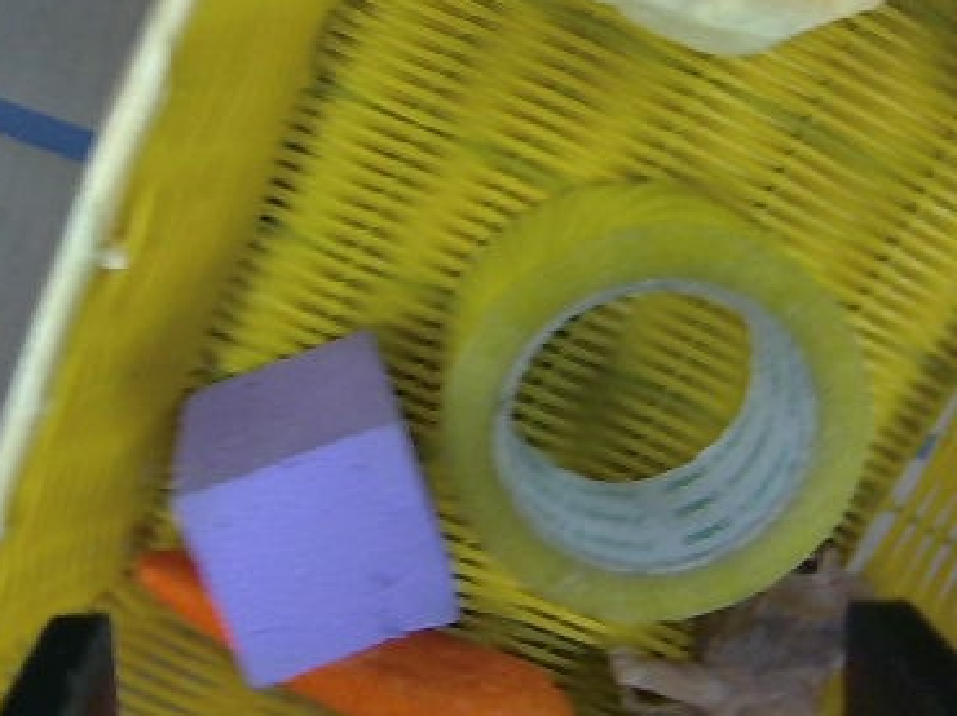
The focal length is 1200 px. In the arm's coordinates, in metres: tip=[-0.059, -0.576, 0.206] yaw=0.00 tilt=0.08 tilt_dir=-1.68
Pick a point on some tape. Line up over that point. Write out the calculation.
Tape: pixel (684, 541)
Spot straight below the gripper: (434, 275)
Error right in the image ~ 0.066 m
Error up in the image ~ -0.068 m
Image right, in the arm's axes = (cos(yaw), sin(yaw)) = (cos(0.00), sin(0.00)) = (1.000, 0.000)
Image up, in the arm's axes = (-sin(yaw), cos(yaw)) = (0.000, 1.000)
Move = error right * image right + error up * image up = 0.066 * (1.000, 0.000) + (-0.068) * (0.000, 1.000) = (0.066, -0.068) m
New position = tip + move = (-0.059, -0.576) + (0.066, -0.068) = (0.007, -0.644) m
Distance to move = sqrt(0.066**2 + (-0.068)**2) = 0.095 m
Lined up before moving (within 0.02 m)? 0.095 >= 0.02, so no
